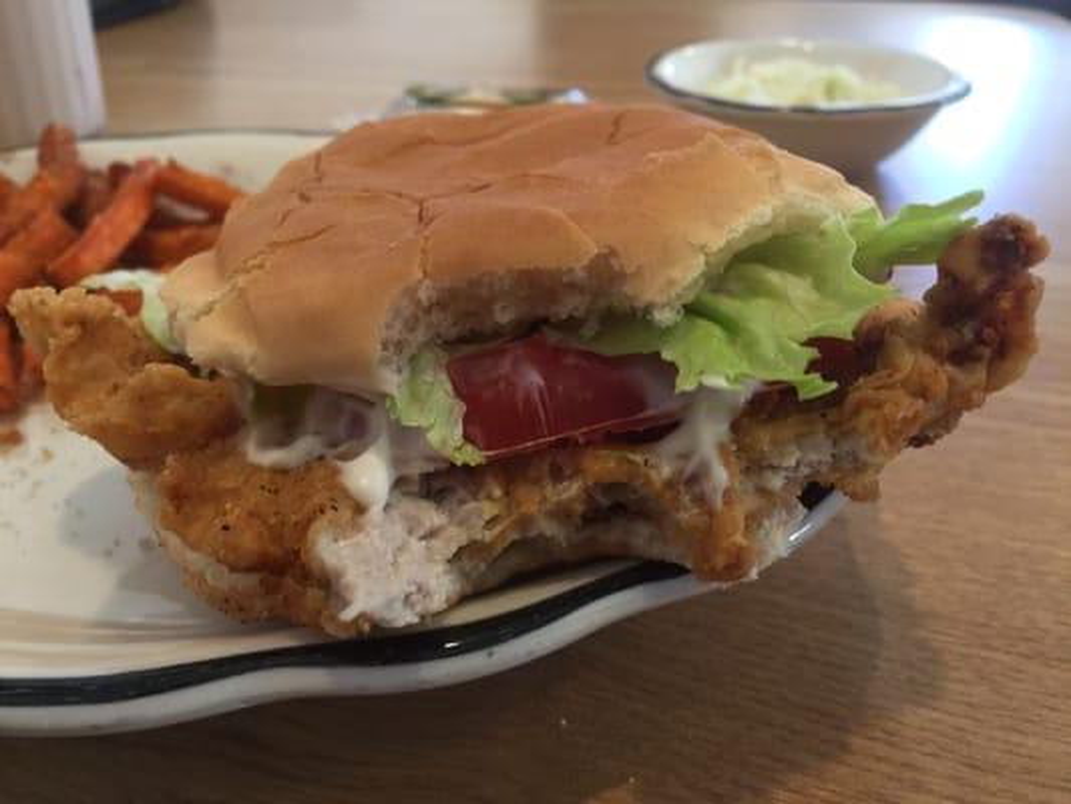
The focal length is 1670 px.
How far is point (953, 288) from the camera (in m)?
0.289
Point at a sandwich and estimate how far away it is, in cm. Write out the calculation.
Position in the image: (525, 362)
Edges: (67, 419), (1039, 290)
Size in pixels = sqrt((1039 - 67)**2 + (419 - 290)**2) = 981 px
True size ~ 16.6 cm
Depth = focal length * true size / size in pixels = 1670 * 16.6 / 981 = 28.3 cm
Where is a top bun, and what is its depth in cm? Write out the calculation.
Position in the image: (483, 238)
Edges: (169, 304), (832, 171)
Size in pixels = sqrt((832 - 169)**2 + (304 - 171)**2) = 676 px
True size ~ 11.5 cm
Depth = focal length * true size / size in pixels = 1670 * 11.5 / 676 = 28.4 cm
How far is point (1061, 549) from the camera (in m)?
0.329
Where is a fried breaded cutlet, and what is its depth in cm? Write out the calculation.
Position in the image: (533, 489)
Edges: (147, 505), (1023, 368)
Size in pixels = sqrt((1023 - 147)**2 + (505 - 368)**2) = 887 px
True size ~ 15.0 cm
Depth = focal length * true size / size in pixels = 1670 * 15.0 / 887 = 28.2 cm
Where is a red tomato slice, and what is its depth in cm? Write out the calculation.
Position in the image: (557, 394)
Edges: (459, 396), (674, 392)
Size in pixels = sqrt((674 - 459)**2 + (396 - 392)**2) = 215 px
True size ~ 3.6 cm
Depth = focal length * true size / size in pixels = 1670 * 3.6 / 215 = 28.0 cm
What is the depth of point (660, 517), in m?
0.278
